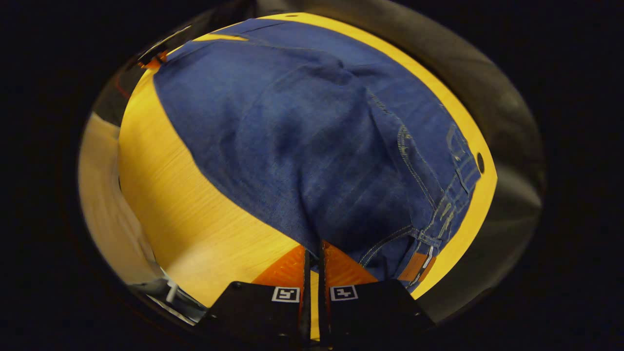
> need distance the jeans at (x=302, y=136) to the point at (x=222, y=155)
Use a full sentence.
distance from the jeans at (x=302, y=136) to the point at (x=222, y=155) is roughly 3.1 inches
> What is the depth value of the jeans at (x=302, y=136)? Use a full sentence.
The distance between the camera and the jeans at (x=302, y=136) comes out to 5.4 inches.
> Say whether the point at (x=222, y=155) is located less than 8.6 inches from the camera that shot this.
yes
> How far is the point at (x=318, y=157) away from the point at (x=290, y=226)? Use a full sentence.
The point at (x=318, y=157) and the point at (x=290, y=226) are 2.8 inches apart.
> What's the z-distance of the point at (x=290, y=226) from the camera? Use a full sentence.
The z-distance from the camera to the point at (x=290, y=226) is 5.0 inches.
